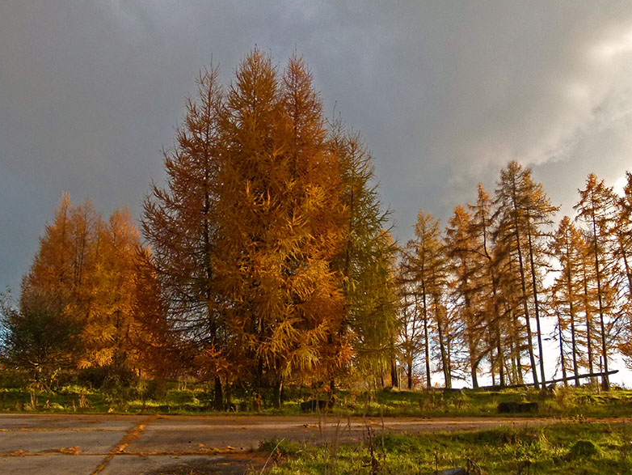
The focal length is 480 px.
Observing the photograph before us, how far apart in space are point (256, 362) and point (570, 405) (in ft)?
33.8

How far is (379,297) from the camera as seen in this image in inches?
700

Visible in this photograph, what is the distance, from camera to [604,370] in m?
29.5

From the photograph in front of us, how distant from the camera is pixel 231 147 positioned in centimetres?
1532

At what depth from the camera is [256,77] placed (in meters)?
16.2

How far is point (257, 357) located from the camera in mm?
13649

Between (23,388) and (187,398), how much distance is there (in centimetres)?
694

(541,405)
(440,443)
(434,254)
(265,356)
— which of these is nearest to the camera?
(440,443)

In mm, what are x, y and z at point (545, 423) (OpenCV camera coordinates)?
(5281, 4274, 11171)

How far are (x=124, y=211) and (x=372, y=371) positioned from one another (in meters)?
21.7

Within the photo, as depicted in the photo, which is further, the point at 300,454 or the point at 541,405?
the point at 541,405

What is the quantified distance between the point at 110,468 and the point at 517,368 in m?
28.8

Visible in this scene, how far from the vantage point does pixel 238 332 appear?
13.6 m

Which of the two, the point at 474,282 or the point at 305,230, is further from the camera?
the point at 474,282

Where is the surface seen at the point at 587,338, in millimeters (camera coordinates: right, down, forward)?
(16951, 6297, 30302)

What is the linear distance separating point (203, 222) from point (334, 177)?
481 centimetres

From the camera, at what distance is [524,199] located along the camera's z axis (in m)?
28.8

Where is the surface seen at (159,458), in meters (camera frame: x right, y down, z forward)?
(-2.10, 2.95, 6.39)

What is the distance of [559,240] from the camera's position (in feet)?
102

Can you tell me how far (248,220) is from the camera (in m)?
14.2

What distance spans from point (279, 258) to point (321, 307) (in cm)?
219

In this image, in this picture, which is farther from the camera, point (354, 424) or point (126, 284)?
point (126, 284)

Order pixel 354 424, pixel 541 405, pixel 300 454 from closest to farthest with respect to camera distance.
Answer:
pixel 300 454
pixel 354 424
pixel 541 405
